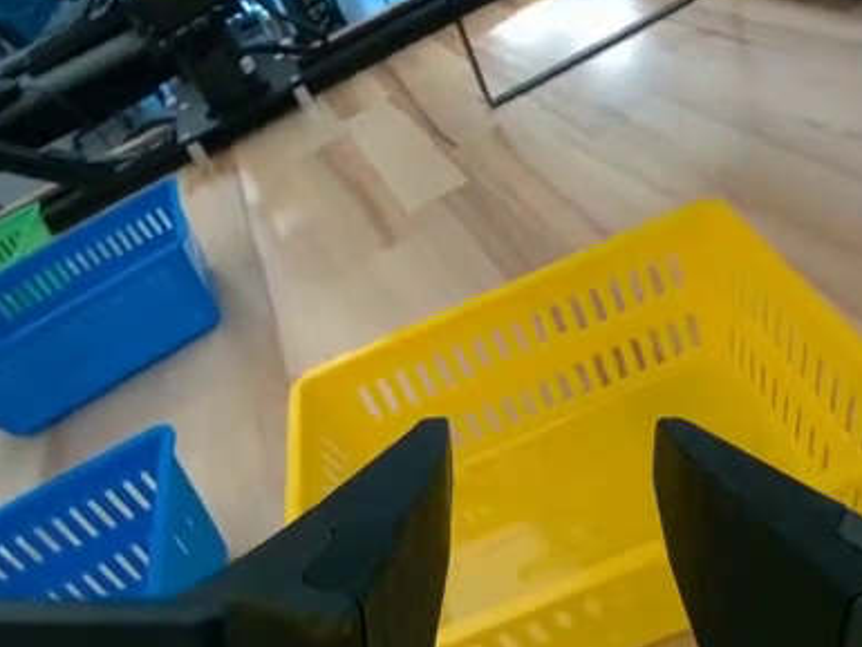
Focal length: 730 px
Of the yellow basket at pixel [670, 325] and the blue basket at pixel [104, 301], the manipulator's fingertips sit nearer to the yellow basket.
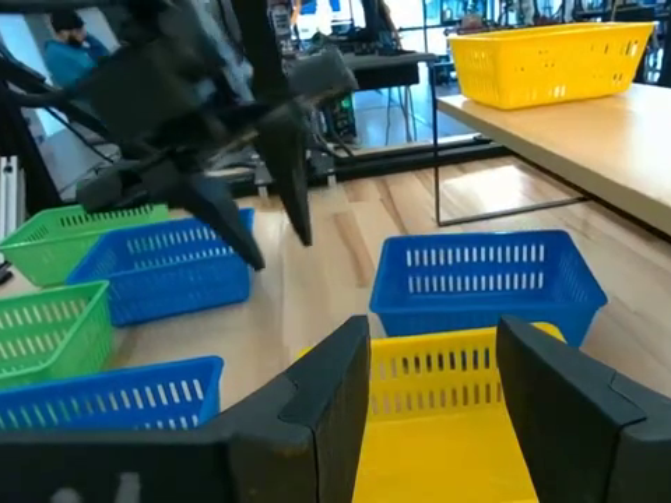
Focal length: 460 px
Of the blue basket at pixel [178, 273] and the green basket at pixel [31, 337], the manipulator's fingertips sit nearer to the blue basket.
